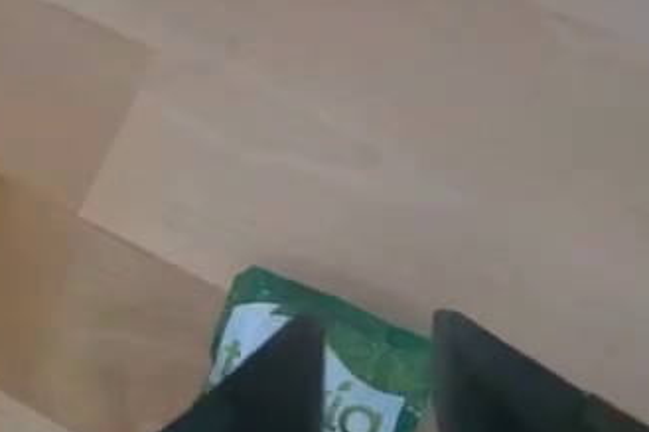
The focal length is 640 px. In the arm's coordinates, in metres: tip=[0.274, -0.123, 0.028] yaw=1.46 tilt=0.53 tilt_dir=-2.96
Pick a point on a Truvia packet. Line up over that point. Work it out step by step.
Truvia packet: at (373, 352)
Spot straight below the gripper: (390, 344)
Offset right in the image ≈ -0.004 m
Offset up in the image ≈ -0.001 m
Image right, in the arm's axes = (cos(yaw), sin(yaw)) = (cos(1.46), sin(1.46)) = (0.111, 0.994)
Image up, in the arm's axes = (-sin(yaw), cos(yaw)) = (-0.994, 0.111)
Move = offset right · image right + offset up · image up = -0.004 · (0.111, 0.994) + (-0.001) · (-0.994, 0.111) = (0.001, -0.004) m
Goal = tip + move = (0.274, -0.123) + (0.001, -0.004) = (0.275, -0.127) m
Distance to move = √(0.001² + (-0.004)²) = 0.004 m
Lined up before the move (within 0.02 m)? 0.004 < 0.02, so yes
